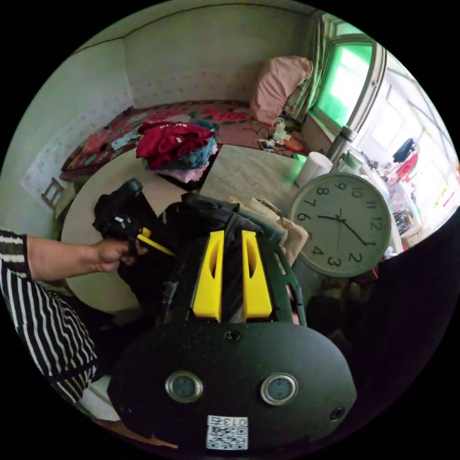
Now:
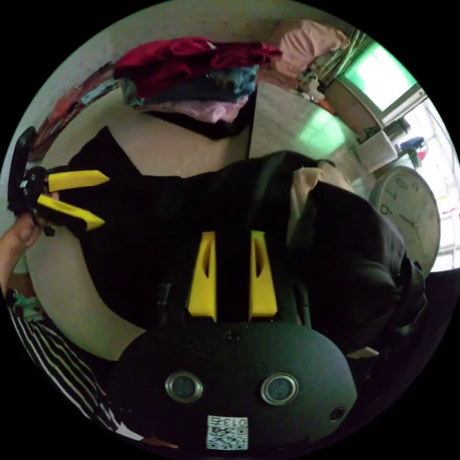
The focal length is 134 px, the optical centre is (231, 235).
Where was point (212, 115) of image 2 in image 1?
[185, 179]
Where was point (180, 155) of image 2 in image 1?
[170, 200]
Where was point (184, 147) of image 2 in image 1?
[172, 196]
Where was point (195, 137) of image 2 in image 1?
[179, 190]
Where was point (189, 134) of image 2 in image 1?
[175, 189]
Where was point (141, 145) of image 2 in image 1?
[150, 194]
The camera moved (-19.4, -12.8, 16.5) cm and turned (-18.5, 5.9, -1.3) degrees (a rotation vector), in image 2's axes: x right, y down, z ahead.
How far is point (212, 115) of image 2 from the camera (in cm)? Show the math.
Match in image 1: (185, 179)
Lens distortion: too large to triangulate
Depth by eye ≈ 25.2 cm
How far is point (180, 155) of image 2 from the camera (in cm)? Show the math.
Match in image 1: (170, 200)
Lens distortion: too large to triangulate
Depth by eye ≈ 27.5 cm
